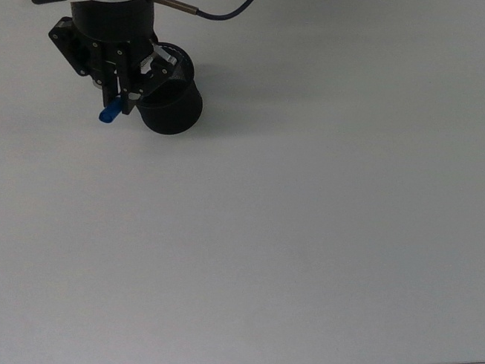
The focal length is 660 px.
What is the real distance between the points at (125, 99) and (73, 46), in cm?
7.8
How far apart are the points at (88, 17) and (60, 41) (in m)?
0.091
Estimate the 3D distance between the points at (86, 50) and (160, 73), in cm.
9.8
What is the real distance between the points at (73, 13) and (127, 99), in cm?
13.3
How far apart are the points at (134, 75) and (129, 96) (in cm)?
2.5
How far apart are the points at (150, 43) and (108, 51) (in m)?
0.045
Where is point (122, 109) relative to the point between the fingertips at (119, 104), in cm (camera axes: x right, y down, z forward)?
0.8, 0.6, -1.3
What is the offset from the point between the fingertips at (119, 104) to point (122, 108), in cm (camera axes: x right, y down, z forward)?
0.9, 0.4, -1.5
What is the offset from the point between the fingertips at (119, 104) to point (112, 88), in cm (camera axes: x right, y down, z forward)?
-0.3, -1.7, -1.3
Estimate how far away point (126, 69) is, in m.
0.666
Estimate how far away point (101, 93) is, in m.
0.719
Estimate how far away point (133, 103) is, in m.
0.719
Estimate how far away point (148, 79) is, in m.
0.675
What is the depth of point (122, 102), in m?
0.715
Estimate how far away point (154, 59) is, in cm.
66.4
